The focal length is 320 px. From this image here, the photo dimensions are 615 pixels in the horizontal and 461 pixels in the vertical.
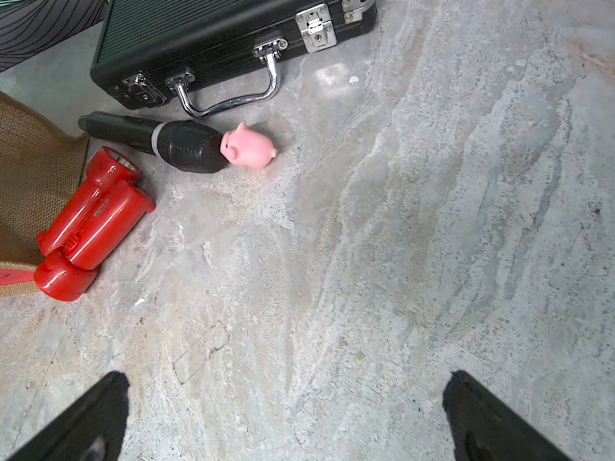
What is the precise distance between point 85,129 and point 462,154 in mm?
408

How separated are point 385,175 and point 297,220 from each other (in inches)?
3.01

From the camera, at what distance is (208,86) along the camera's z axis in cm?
34.0

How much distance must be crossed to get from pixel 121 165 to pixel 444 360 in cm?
32.2

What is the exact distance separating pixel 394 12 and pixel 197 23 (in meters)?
0.183

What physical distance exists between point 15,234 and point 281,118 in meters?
0.300

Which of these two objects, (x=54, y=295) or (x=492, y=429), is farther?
(x=54, y=295)

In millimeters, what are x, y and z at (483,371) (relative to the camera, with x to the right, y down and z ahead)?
(101, 75, 201)

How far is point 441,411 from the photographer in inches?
7.93

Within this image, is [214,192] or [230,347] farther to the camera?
[214,192]

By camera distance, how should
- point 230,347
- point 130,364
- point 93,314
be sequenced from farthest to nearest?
1. point 93,314
2. point 130,364
3. point 230,347

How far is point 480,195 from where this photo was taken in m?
0.227

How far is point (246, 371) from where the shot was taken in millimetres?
241

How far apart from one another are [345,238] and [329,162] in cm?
6.4

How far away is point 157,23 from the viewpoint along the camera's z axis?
30.0 cm

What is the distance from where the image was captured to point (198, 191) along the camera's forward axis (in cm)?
30.3

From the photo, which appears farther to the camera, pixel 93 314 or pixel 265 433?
pixel 93 314

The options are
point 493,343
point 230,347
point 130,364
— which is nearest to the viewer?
point 493,343

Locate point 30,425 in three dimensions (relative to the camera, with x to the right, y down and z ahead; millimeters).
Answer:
(-261, 170, 287)

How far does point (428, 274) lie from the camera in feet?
0.732

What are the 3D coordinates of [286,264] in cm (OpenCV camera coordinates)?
(-1.7, 2.4, 25.4)

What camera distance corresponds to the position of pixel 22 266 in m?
0.288

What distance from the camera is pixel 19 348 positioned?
319 millimetres
